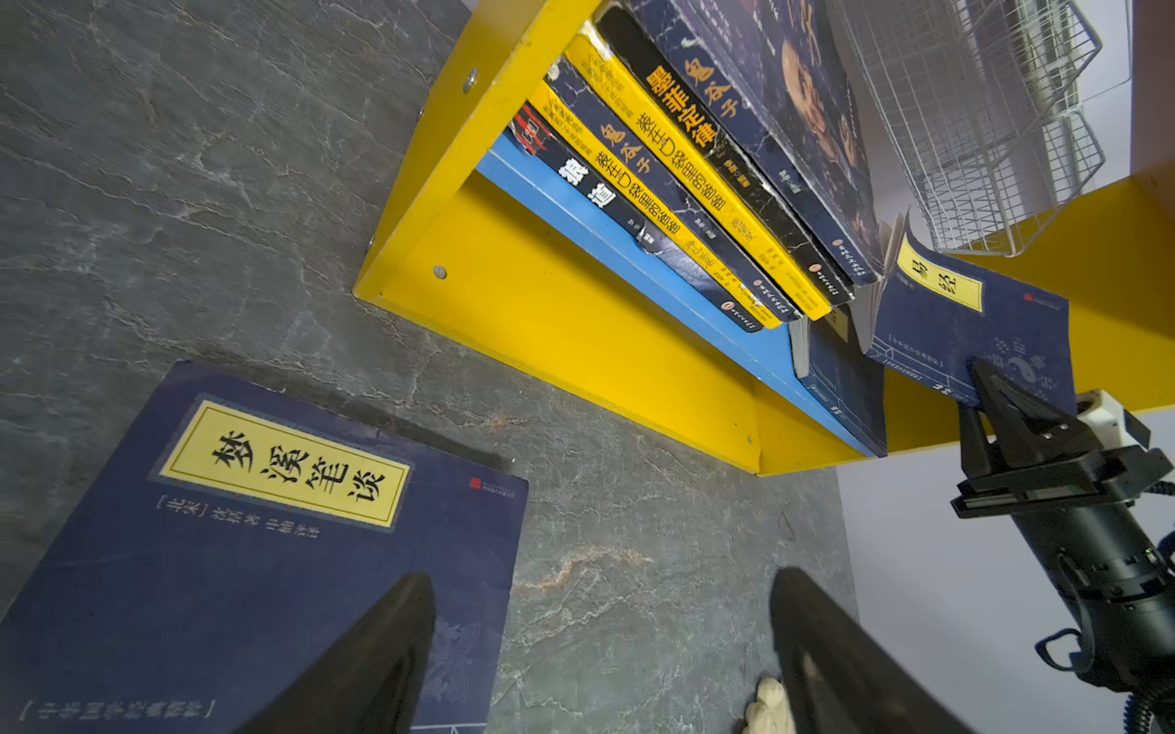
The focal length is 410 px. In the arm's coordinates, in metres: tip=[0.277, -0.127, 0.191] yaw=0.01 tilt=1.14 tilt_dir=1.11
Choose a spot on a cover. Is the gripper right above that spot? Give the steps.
Cover: at (753, 52)
Where the gripper would land: (354, 599)
Offset right in the picture: about 0.039 m
Offset up in the picture: about 0.185 m
Picture right, in the arm's axes = (cos(yaw), sin(yaw)) = (cos(0.01), sin(0.01)) = (1.000, 0.010)
Picture up, in the arm's axes = (-sin(yaw), cos(yaw)) = (-0.010, 1.000)
Move = offset right * picture right + offset up * picture up = 0.039 * (1.000, 0.010) + 0.185 * (-0.010, 1.000) = (0.037, 0.185) m
Goal = tip + move = (0.277, -0.127) + (0.037, 0.185) = (0.314, 0.058) m
Length of the move = sqrt(0.037^2 + 0.185^2) = 0.189 m
Lined up (within 0.02 m)? 0.189 >= 0.02, so no
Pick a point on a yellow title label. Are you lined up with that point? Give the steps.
Yellow title label: at (242, 454)
Where the gripper would land: (354, 599)
Offset right in the picture: about -0.058 m
Offset up in the picture: about 0.053 m
Picture right, in the arm's axes = (cos(yaw), sin(yaw)) = (cos(0.01), sin(0.01)) = (1.000, 0.010)
Picture up, in the arm's axes = (-sin(yaw), cos(yaw)) = (-0.010, 1.000)
Move = offset right * picture right + offset up * picture up = -0.058 * (1.000, 0.010) + 0.053 * (-0.010, 1.000) = (-0.059, 0.052) m
Goal = tip + move = (0.277, -0.127) + (-0.059, 0.052) = (0.218, -0.075) m
Length of the move = sqrt((-0.059)^2 + 0.052^2) = 0.079 m
Lined up (within 0.02 m)? 0.079 >= 0.02, so no
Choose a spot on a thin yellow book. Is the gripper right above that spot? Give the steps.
Thin yellow book: at (630, 187)
Where the gripper would land: (354, 599)
Offset right in the picture: about 0.037 m
Offset up in the picture: about 0.162 m
Picture right, in the arm's axes = (cos(yaw), sin(yaw)) = (cos(0.01), sin(0.01)) = (1.000, 0.010)
Picture up, in the arm's axes = (-sin(yaw), cos(yaw)) = (-0.010, 1.000)
Move = offset right * picture right + offset up * picture up = 0.037 * (1.000, 0.010) + 0.162 * (-0.010, 1.000) = (0.035, 0.162) m
Goal = tip + move = (0.277, -0.127) + (0.035, 0.162) = (0.312, 0.035) m
Length of the move = sqrt(0.035^2 + 0.162^2) = 0.166 m
Lined up (within 0.02 m)? 0.166 >= 0.02, so no
